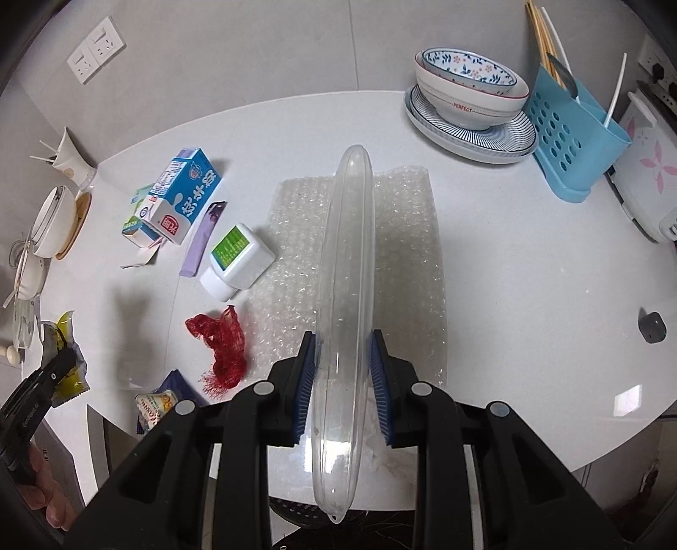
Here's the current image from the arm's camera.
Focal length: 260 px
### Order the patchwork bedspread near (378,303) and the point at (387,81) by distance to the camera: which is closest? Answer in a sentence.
I don't see the patchwork bedspread anywhere in the frame.

### What's the length of the vector from the point at (222,199) to the point at (223,396)? Tell me briefly.
Around 23.3 centimeters, point to point.

### Point to a blue milk carton.
(182,195)

### What's the depth to the green label? Tell me briefly.
The depth is 21.8 centimeters.

### please estimate depth for the point at (309,274)
Tell me briefly.
24.7 centimeters, roughly.

### Estimate how far the striped plate near (518,137) lies from the point at (364,133) in the physical scene. Tell me briefly.
That's roughly 22.1 centimeters.

### At which pixel can you see the lilac sachet, and how far away, in cm?
(201,241), 27.2 centimeters

